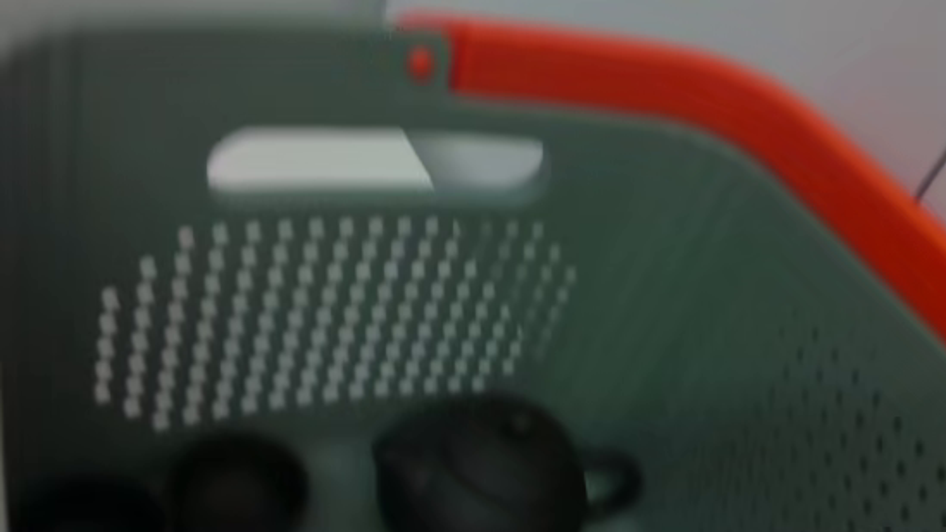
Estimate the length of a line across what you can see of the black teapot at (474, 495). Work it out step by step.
Physical size ≈ 7.4 cm
Opposite edges: (382, 515), (583, 473)
Size in the image = √((583 − 382)² + (515 − 473)²) = 205 px
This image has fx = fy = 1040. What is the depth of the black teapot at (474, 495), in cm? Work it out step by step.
Distance = focal length × physical size / size in the image = 1040 × 7.4 / 205 = 37.5 cm
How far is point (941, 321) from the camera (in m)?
0.308
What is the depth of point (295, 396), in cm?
38.4
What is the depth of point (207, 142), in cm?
29.4
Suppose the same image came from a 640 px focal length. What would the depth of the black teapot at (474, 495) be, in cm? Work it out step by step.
Distance = focal length × physical size / size in the image = 640 × 7.4 / 205 = 23.1 cm
